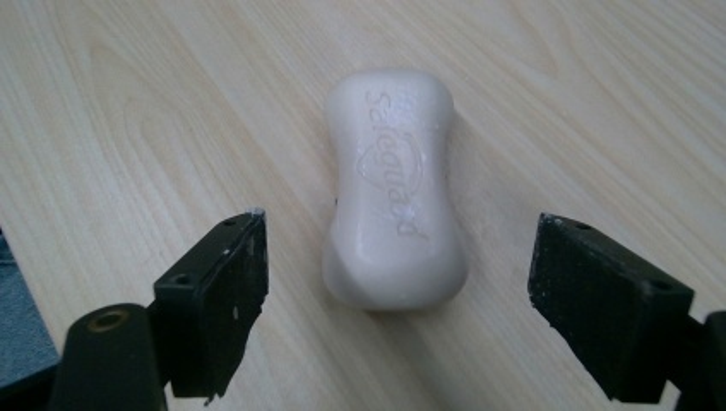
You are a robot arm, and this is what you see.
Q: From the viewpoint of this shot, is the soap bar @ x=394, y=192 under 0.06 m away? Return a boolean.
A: false
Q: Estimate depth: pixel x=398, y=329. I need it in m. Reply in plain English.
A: Approximately 0.142 m.
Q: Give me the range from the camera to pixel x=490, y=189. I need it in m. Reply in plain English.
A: Somewhere near 0.158 m.
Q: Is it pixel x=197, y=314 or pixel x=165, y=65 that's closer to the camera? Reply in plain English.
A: That would be pixel x=197, y=314.
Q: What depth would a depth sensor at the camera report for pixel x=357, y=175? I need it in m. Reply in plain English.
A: Estimated at 0.129 m.
